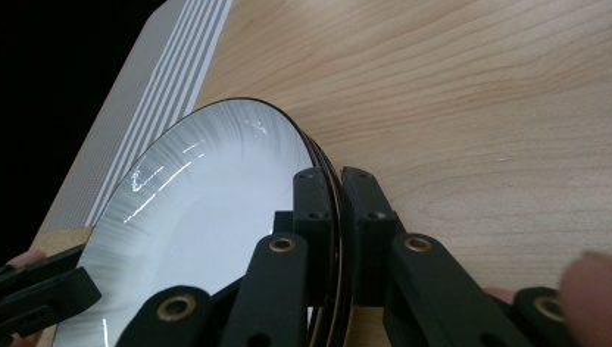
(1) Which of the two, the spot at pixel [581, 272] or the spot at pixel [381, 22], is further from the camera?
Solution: spot at pixel [381, 22]
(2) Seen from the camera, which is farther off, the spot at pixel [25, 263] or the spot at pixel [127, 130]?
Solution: spot at pixel [127, 130]
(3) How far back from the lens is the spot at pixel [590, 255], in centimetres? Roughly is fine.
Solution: 10
